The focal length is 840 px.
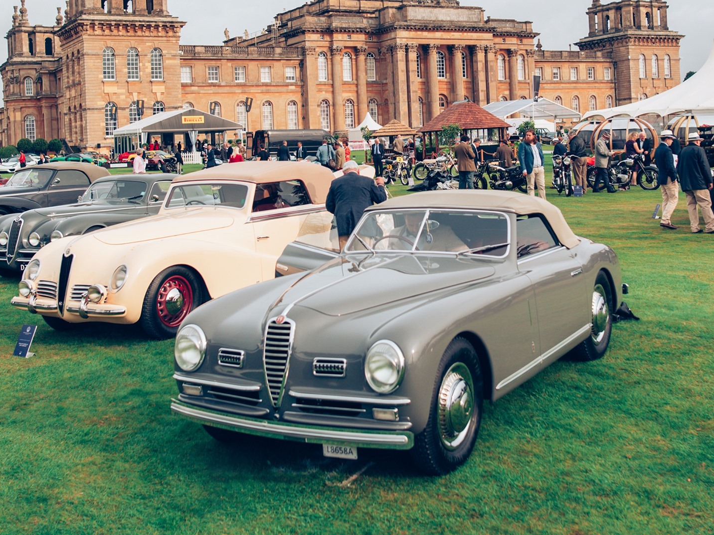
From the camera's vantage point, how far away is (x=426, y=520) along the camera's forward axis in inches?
169

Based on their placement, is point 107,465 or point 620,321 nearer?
point 107,465

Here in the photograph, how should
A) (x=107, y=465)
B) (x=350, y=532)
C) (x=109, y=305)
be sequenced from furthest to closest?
(x=109, y=305), (x=107, y=465), (x=350, y=532)

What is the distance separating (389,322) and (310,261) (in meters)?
4.01

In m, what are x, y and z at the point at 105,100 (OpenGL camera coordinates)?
(-20.27, 13.48, -67.28)

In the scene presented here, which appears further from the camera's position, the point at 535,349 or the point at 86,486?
the point at 535,349

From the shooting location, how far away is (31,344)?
8.21m

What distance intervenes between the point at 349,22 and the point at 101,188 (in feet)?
229

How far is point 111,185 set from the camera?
13.5 m

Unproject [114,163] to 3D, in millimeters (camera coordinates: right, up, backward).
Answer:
(-16062, 6915, -55311)

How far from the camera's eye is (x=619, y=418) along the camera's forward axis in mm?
5737

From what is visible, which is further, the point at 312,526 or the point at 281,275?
the point at 281,275

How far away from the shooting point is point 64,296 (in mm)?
8266

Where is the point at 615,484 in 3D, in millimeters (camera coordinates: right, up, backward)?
(1418, -1192, -4671)

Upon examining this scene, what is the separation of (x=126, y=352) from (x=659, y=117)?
3477 cm

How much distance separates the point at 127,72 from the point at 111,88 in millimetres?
1931

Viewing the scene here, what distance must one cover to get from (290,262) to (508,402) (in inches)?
133

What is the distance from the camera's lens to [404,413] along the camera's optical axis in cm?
449

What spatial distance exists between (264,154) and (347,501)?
3856cm

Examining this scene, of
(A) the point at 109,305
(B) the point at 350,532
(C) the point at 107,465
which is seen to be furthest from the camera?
(A) the point at 109,305

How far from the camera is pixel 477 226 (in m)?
6.18

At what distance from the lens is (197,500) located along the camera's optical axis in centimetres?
462

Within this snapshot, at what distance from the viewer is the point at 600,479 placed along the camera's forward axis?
475 cm
